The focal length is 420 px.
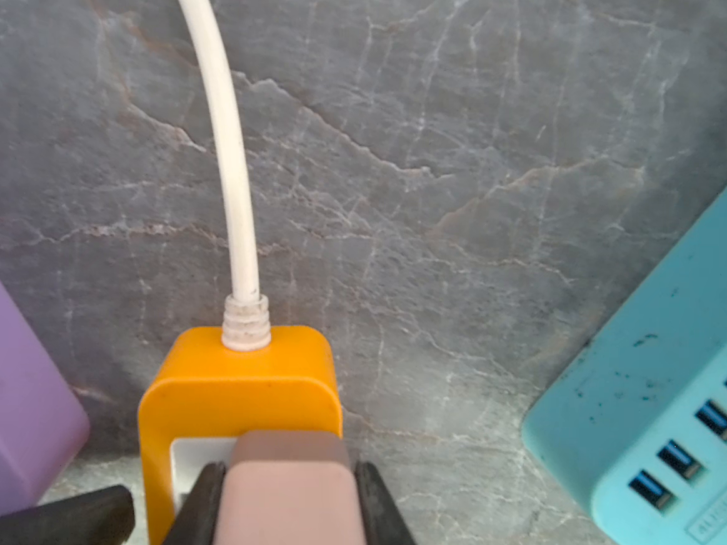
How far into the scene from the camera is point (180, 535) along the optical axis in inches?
2.73

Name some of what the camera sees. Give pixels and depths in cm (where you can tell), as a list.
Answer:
- orange power strip [238,392]: 9.6 cm
- round white cord [225,116]
- matte pink plug [286,536]: 6.9 cm
- scuffed teal strip [719,408]: 11.9 cm

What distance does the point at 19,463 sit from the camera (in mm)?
92

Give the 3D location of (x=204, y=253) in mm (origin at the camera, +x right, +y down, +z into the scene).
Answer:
(-47, -5, 118)

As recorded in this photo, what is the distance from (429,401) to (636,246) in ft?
0.243

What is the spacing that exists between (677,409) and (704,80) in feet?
0.277

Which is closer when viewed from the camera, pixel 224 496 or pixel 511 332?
pixel 224 496

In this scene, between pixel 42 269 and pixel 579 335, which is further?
pixel 579 335

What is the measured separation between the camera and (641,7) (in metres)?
0.126

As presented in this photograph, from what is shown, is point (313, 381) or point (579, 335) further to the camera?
point (579, 335)

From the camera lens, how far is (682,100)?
134mm

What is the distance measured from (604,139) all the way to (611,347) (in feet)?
0.183

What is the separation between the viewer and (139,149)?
0.109 m

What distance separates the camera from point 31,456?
96 millimetres

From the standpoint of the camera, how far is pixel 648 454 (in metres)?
0.118

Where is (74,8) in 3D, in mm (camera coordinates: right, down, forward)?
(-78, -67, 98)

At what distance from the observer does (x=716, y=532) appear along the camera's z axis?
12.6 centimetres
